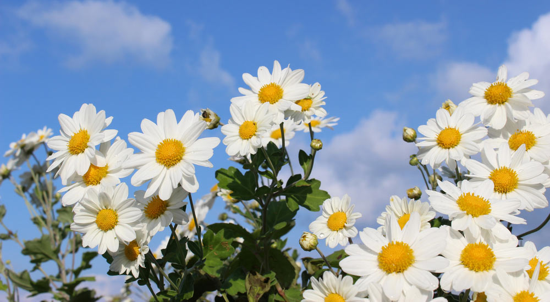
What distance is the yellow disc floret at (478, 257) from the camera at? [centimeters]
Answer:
roughly 32.2 cm
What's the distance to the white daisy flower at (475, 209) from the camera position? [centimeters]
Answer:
roughly 33.6 cm
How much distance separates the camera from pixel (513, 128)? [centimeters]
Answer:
roughly 42.5 cm
